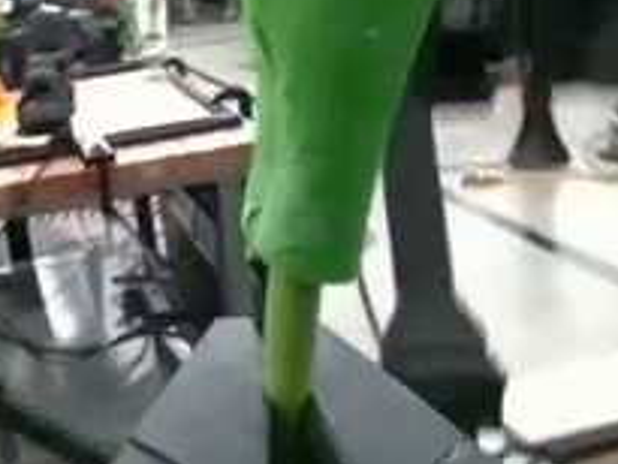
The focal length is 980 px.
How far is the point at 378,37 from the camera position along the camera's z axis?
8.1 cm

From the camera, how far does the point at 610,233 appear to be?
11.480 feet

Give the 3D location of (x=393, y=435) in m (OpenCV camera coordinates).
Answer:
(0.006, 0.015, 0.077)

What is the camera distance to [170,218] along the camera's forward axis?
109.87 inches

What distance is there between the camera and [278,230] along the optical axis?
87 mm

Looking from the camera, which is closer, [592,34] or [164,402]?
[164,402]

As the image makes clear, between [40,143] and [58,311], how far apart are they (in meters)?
1.000

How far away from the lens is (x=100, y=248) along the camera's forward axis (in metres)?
3.133

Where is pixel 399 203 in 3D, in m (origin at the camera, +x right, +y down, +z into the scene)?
(0.061, -0.021, 0.719)

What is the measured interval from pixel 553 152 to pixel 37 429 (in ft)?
12.975

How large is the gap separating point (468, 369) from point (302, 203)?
0.629m

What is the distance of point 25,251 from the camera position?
3162 mm

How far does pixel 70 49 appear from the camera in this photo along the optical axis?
1.874m

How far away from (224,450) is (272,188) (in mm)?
25

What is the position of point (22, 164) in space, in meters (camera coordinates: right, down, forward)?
(-0.556, -0.132, 1.841)

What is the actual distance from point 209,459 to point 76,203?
70.74 inches

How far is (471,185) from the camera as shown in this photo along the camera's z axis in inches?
162.20

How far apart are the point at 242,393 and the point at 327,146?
0.022 m

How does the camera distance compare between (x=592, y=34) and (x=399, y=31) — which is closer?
(x=399, y=31)

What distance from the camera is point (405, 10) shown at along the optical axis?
81 mm
